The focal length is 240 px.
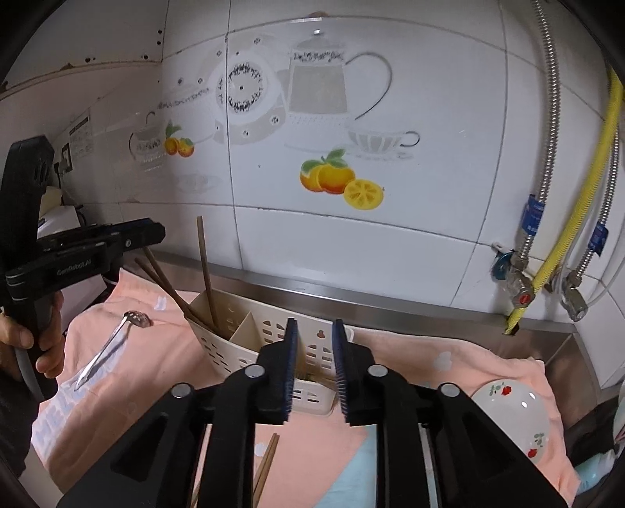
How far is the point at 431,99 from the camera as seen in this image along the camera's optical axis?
18.0cm

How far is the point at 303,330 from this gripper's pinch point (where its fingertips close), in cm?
15.1

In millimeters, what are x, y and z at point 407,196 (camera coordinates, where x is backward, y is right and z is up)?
(-249, 107, 78)

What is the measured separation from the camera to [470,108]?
17.0cm

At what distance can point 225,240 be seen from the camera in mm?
358

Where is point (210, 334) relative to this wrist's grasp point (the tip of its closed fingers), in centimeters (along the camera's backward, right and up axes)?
(-11.2, -11.3, -3.9)

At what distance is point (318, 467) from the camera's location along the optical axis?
0.737 feet

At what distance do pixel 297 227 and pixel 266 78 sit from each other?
0.196 m

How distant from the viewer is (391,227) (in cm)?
27.6

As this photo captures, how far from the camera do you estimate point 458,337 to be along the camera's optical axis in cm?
30.5

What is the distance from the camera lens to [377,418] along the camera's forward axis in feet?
0.214

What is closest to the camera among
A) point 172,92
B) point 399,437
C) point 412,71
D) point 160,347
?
point 399,437

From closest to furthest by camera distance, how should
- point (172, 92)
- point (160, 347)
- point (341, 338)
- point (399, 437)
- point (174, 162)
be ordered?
1. point (399, 437)
2. point (341, 338)
3. point (172, 92)
4. point (174, 162)
5. point (160, 347)

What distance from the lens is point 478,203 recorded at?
0.733 feet

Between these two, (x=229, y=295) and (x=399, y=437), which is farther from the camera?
(x=229, y=295)

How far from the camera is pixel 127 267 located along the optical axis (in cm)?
45.4

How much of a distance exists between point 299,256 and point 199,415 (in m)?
0.281

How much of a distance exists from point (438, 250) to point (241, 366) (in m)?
0.278

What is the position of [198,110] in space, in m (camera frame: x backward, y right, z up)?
(-0.246, -0.152, 0.208)

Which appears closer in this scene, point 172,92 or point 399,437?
point 399,437

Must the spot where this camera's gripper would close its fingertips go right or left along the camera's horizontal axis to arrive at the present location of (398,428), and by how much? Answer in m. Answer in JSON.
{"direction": "right", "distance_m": 0.023}

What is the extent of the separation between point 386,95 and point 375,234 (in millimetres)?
165

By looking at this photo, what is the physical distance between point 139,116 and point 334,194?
0.355 m

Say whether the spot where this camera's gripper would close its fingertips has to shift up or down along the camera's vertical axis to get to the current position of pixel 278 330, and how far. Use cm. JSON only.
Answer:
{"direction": "down", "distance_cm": 4.4}

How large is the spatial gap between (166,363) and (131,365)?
0.254ft

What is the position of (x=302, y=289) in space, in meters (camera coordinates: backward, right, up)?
(-0.345, -0.014, -0.034)

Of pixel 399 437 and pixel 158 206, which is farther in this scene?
pixel 158 206
